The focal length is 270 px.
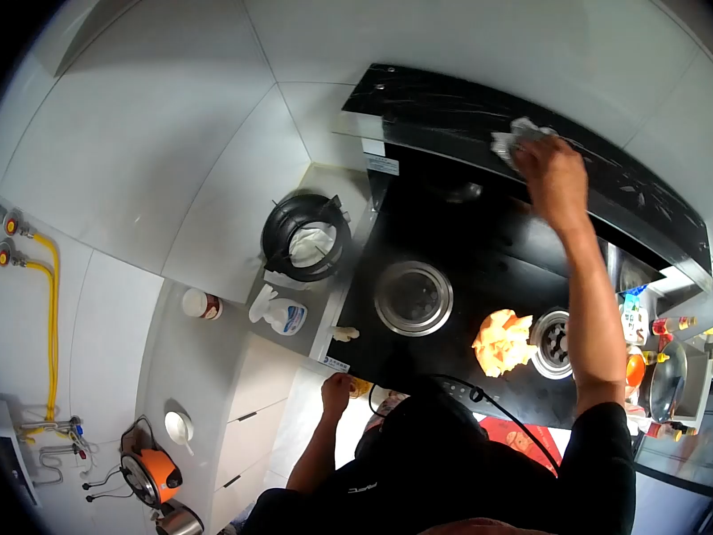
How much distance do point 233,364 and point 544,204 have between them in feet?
3.04

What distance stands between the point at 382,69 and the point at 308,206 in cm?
47.4

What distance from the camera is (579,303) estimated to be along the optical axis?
266mm

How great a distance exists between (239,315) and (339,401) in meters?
0.45

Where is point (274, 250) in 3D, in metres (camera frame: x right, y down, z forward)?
(-0.227, -0.047, 0.738)

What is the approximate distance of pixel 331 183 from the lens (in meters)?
0.89

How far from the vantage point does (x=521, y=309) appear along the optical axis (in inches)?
32.48

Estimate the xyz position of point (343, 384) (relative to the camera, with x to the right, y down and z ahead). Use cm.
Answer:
(-3.7, 29.7, 65.3)

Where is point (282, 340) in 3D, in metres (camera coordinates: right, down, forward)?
(-0.229, 0.223, 0.800)

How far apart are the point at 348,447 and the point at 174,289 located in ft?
2.64

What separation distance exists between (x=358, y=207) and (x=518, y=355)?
2.212 feet

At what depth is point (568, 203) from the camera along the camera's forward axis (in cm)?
24.5

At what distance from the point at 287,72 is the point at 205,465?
4.433ft

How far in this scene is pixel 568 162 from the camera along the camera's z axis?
0.775ft

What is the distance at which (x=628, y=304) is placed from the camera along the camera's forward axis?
59.6 cm

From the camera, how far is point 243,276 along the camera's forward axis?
747 millimetres

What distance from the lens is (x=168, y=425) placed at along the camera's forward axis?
2.407 feet

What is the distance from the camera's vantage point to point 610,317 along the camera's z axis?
0.780 feet
